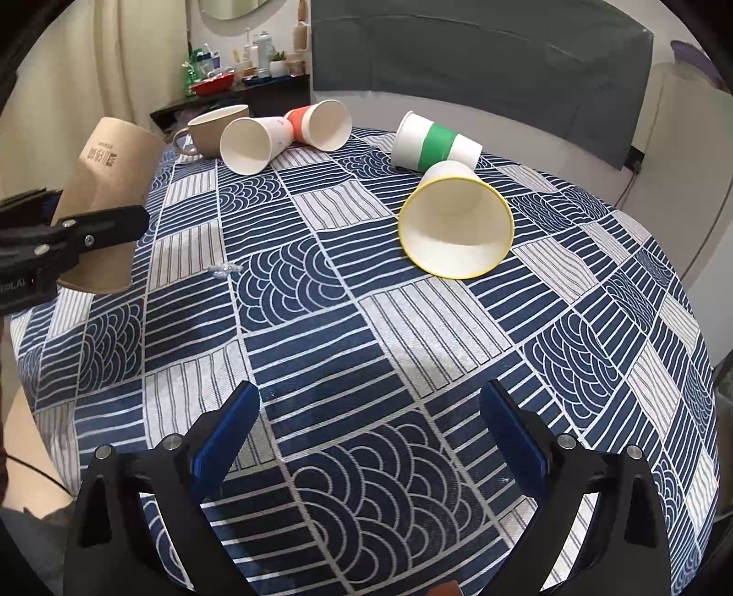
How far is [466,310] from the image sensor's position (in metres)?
0.178

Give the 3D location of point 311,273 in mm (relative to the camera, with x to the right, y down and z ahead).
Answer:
(-38, -22, 193)

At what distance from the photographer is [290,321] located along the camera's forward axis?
0.547ft

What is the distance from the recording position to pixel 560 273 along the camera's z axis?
0.208 meters

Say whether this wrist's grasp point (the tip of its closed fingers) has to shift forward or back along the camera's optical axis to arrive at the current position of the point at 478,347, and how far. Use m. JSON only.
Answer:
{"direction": "forward", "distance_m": 0.030}

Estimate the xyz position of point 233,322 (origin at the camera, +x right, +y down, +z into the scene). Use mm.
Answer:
(-83, 10, 165)

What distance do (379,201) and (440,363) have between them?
0.173 m

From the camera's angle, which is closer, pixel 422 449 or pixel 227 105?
pixel 422 449

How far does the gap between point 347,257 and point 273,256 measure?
0.057 m

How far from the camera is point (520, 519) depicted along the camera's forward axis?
0.308 feet

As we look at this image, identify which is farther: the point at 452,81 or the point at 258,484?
the point at 452,81

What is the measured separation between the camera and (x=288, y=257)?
0.201 meters

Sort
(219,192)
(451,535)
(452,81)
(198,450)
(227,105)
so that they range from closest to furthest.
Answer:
1. (198,450)
2. (451,535)
3. (219,192)
4. (452,81)
5. (227,105)

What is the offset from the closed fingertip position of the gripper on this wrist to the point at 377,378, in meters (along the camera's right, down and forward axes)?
(0.005, 0.002, 0.017)

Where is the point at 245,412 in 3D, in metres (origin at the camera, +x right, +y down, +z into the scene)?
(-0.047, 0.042, 0.097)

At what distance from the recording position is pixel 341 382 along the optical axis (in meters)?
0.143

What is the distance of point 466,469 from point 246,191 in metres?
0.313

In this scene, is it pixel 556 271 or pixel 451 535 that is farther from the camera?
pixel 556 271

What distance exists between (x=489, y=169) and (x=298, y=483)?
1.368 feet

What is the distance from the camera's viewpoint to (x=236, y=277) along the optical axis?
0.189 m

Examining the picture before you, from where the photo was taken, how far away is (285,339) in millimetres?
158

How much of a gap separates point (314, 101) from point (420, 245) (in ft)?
3.410

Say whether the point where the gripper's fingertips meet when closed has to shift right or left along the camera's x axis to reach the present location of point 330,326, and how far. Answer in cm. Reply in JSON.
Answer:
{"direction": "left", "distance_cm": 2.2}

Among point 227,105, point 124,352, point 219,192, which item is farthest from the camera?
point 227,105

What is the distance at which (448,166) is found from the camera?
19.3cm

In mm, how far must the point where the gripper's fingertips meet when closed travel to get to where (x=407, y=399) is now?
25

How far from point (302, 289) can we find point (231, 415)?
0.359 ft
